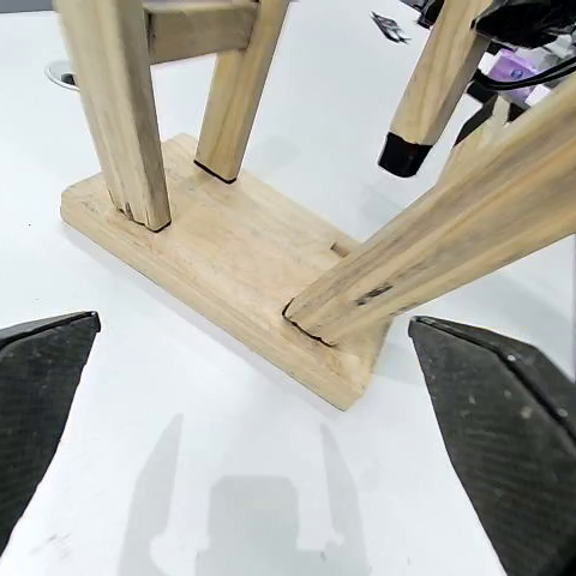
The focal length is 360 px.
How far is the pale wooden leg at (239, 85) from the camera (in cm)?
24.2
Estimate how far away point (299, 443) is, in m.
0.219
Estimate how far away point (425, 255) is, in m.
0.150
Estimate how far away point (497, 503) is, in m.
0.066
